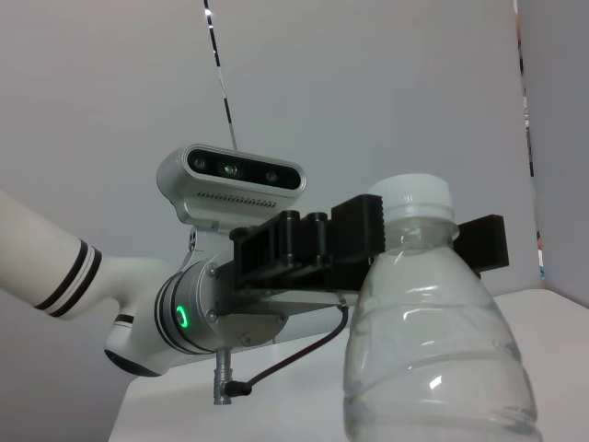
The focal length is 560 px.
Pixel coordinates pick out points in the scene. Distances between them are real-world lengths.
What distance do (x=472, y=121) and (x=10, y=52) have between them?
0.601 m

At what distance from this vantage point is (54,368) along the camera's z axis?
76.0cm

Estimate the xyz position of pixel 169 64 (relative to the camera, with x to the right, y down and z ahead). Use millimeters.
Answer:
(-167, -201, 715)

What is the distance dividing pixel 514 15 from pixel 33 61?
2.036 feet

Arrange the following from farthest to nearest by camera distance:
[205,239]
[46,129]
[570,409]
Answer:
[46,129]
[570,409]
[205,239]

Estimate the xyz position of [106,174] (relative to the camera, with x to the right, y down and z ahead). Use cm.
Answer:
(-25.4, -6.3, 73.2)

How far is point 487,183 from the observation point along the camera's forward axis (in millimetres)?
788

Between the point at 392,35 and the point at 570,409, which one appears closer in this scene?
the point at 570,409

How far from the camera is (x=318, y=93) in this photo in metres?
0.740

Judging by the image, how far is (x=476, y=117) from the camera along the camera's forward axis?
768mm

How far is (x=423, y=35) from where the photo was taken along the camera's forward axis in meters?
0.739

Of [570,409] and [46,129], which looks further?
[46,129]

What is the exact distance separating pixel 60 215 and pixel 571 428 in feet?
2.068

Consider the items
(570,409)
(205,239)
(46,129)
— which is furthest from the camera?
(46,129)

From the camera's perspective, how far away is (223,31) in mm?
714

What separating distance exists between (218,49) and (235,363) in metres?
0.411

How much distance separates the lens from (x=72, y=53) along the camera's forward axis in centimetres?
70.0

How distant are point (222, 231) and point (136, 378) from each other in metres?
0.489

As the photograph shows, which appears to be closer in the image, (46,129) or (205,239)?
(205,239)

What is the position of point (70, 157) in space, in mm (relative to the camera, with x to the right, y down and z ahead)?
(-296, -83, 723)

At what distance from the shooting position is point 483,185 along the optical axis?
2.587ft

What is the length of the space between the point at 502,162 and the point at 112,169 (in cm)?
52.9

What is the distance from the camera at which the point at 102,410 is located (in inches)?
30.69
